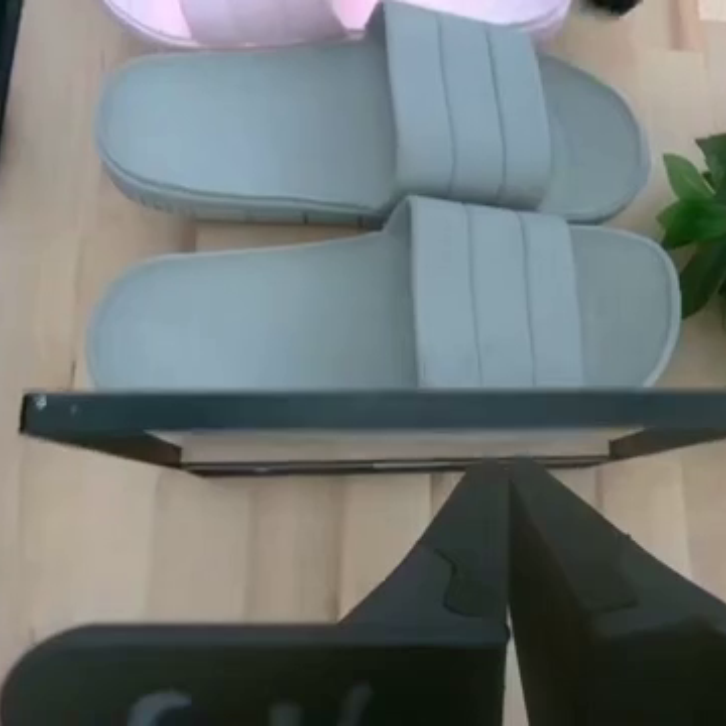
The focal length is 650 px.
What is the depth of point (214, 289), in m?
0.285
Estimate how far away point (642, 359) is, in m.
0.297
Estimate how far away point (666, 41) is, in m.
0.432
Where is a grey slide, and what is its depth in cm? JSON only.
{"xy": [299, 134], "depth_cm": 30.5}
